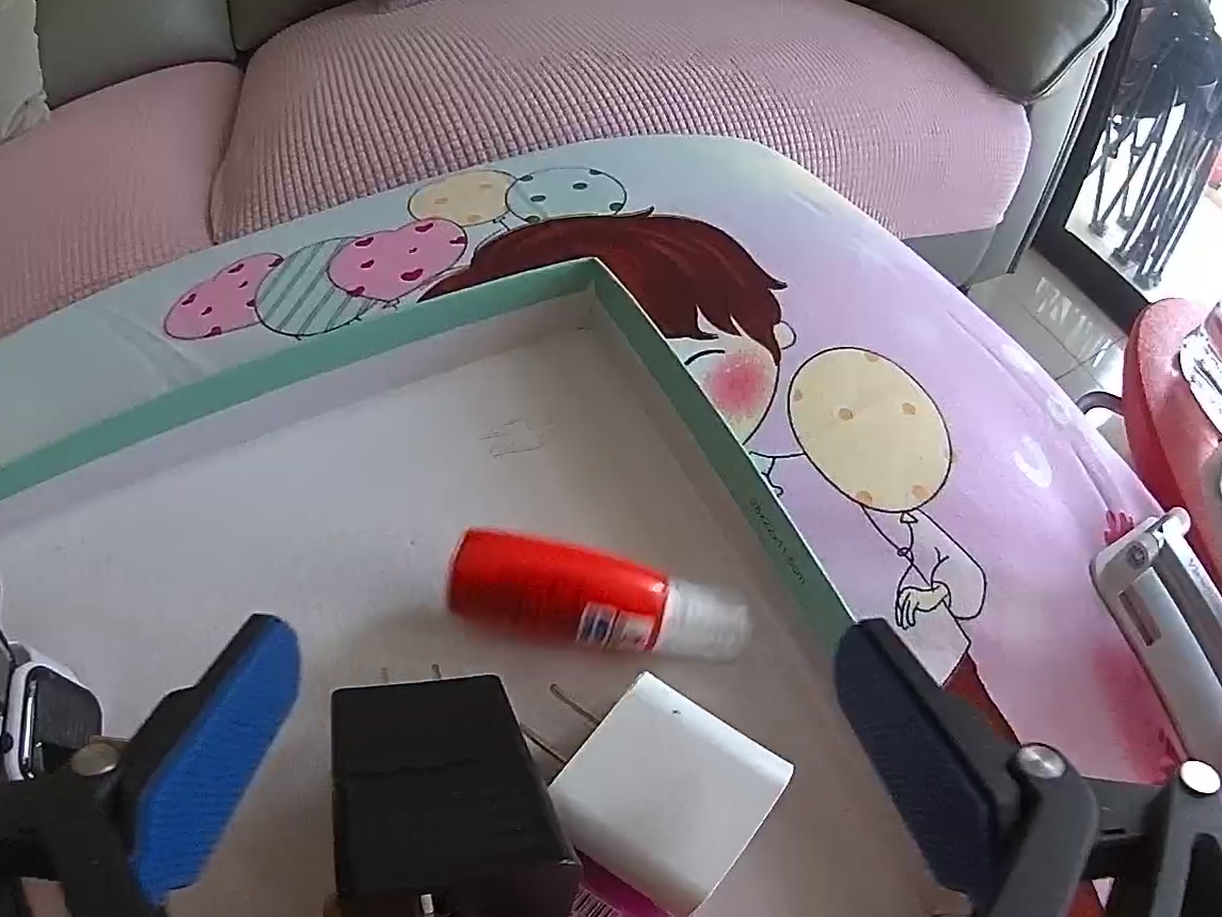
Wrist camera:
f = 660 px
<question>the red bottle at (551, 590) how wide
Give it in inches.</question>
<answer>0.9 inches</answer>
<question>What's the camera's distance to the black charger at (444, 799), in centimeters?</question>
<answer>10.3 centimeters</answer>
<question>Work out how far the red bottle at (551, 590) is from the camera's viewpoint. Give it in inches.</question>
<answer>6.0 inches</answer>
